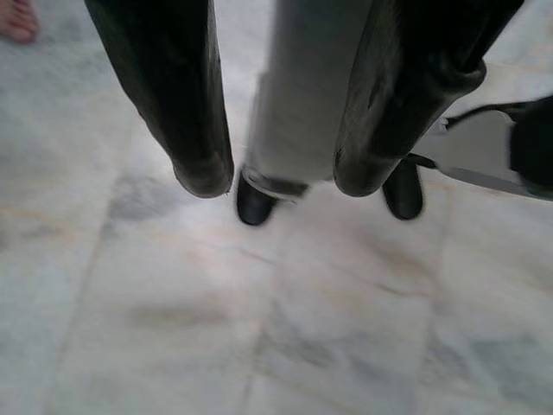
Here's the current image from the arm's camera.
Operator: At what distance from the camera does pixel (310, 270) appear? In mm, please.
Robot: 578
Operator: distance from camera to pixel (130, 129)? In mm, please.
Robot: 586
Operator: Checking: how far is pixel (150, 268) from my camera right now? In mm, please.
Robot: 565
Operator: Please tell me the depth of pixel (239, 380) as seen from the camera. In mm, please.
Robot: 555
